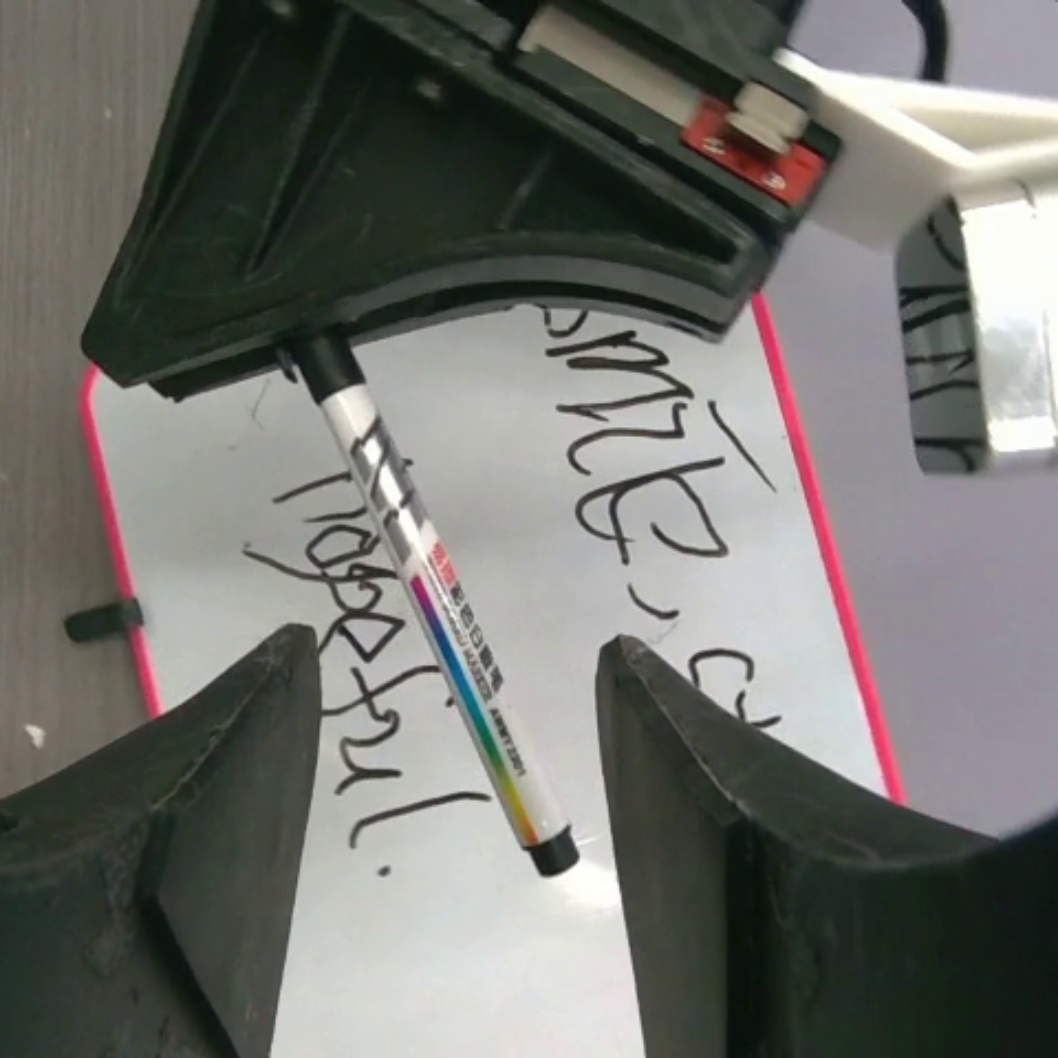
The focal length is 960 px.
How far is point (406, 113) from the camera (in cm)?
16.0
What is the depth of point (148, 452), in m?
0.43
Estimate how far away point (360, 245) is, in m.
0.16
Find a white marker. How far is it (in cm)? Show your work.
Pixel: (320, 353)
Edges: (314, 337), (563, 870)
Size in pixels = √((563 - 314)² + (870 - 337)²) = 588 px
Actual size ≈ 11.0 cm
Distance from the camera = focal length × actual size / size in pixels = 960 × 11.0 / 588 = 18.0 cm
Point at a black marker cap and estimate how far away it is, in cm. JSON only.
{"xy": [554, 854], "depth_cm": 17.8}
